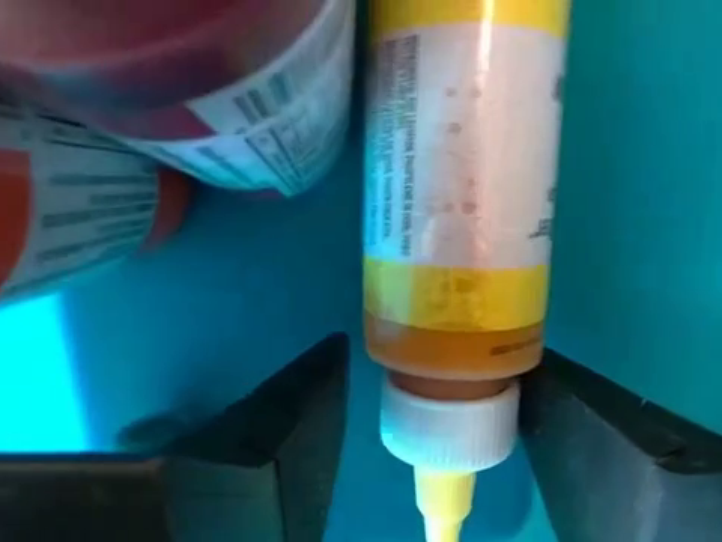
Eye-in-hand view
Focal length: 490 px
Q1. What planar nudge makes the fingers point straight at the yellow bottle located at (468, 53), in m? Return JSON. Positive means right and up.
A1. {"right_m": 0.001, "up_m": 0.062}

